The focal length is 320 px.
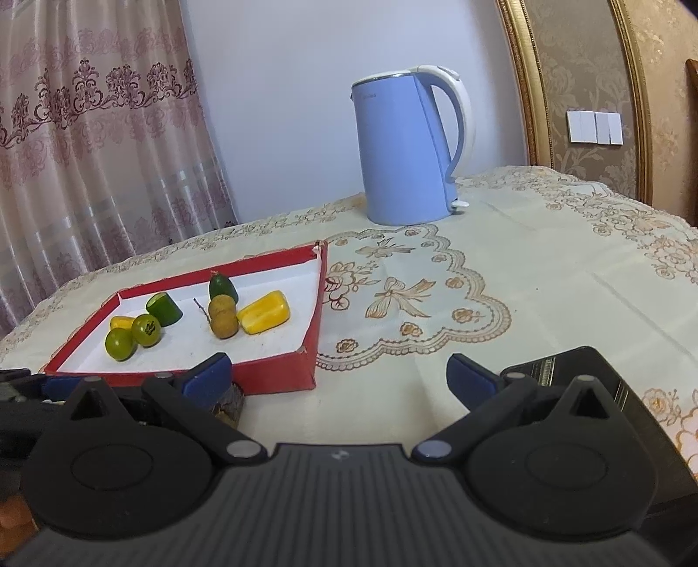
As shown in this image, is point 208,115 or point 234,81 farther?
point 208,115

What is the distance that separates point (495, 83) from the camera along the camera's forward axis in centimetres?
76.8

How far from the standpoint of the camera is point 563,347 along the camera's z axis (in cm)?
18.7

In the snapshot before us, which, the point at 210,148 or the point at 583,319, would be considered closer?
the point at 583,319

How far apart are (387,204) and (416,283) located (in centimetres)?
20.2

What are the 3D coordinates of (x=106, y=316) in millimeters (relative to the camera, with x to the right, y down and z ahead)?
(-323, 56, 366)

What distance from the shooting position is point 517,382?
7.9cm

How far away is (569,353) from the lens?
0.557 ft

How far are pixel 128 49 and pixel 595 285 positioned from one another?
1599mm

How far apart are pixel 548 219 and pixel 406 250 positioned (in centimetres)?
21.8

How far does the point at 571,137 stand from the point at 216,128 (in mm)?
1359

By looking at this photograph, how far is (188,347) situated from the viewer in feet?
0.97

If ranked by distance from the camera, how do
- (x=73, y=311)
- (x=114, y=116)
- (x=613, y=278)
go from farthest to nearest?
(x=114, y=116)
(x=73, y=311)
(x=613, y=278)

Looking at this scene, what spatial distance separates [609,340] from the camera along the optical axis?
174 mm

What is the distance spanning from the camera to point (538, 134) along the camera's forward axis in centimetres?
69.5

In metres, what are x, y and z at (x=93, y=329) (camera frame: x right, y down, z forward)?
(-0.325, 0.070, 0.336)

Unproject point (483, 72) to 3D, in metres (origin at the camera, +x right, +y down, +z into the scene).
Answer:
(0.435, -0.614, 0.767)

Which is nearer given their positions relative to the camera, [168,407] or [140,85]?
[168,407]

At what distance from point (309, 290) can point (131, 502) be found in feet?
1.02

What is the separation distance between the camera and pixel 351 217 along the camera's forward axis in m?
0.56

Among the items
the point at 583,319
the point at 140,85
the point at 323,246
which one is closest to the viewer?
the point at 583,319

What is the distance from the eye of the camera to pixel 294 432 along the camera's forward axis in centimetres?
18.5

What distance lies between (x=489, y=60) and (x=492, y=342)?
3.053 ft
